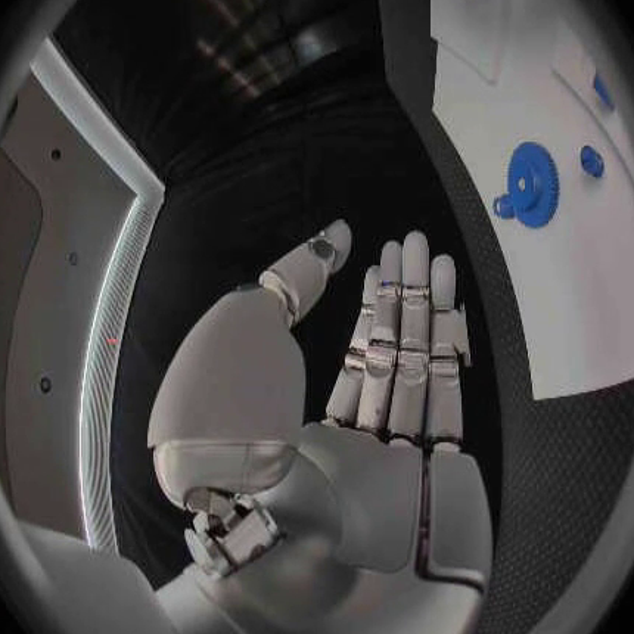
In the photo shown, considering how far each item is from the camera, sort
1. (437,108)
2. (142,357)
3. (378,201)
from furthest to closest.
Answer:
(142,357), (378,201), (437,108)

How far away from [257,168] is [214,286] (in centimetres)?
56.4

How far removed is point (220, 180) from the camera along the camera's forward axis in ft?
3.408

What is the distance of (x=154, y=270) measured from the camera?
1.071 m

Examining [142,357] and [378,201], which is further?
[142,357]

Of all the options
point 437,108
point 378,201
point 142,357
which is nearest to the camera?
point 437,108

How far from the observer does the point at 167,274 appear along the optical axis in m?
0.996

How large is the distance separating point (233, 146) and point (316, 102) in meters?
0.597

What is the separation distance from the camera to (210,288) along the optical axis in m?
0.843

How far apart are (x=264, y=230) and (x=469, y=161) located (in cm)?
76.8

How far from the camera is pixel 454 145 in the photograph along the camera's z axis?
22.4 cm

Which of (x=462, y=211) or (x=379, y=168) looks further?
(x=379, y=168)

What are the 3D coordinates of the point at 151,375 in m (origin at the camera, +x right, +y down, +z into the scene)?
(-0.916, 0.265, 0.864)

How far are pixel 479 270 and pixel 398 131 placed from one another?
75.1 cm

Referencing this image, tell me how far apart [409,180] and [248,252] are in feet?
2.262

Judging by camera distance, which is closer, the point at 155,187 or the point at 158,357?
the point at 158,357

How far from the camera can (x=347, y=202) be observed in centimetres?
71.6

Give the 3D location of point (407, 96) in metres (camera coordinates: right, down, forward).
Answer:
(0.231, -0.444, 0.355)

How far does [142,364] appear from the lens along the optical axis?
0.909 meters

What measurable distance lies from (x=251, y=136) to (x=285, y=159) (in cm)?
43.4

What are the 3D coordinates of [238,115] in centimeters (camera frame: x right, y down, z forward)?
(-51.0, -104.1, 98.1)

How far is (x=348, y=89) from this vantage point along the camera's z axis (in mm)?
834

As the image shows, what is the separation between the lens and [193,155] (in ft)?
3.846
